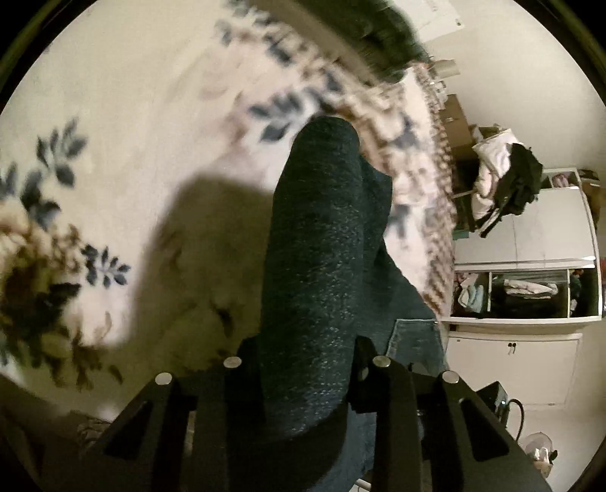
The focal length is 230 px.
Please report the distance between the lens and the spot at pixel (375, 68). Report lengths in centimeters. Number only.
Answer: 26.1
Estimate depth: the spot at pixel (185, 383). Report lengths in centimeters. Number only.
Answer: 7.0
How far into the scene is the spot at pixel (472, 307), counting from the camera in centimeters? Number only.
Answer: 190.5
Camera-to-spot at pixel (292, 248) range in centimeters? Number only.
Answer: 8.2
From where the camera stands, is the spot at pixel (297, 221) or the spot at pixel (158, 96) closer?
Answer: spot at pixel (297, 221)
Give the depth of the spot at pixel (186, 340) relative to the camera. Report lengths in centimeters. Number only.
Answer: 15.3
What's the 3D distance the spot at pixel (375, 68) to the spot at pixel (158, 96) in centimeters? Number only.
Answer: 31.6
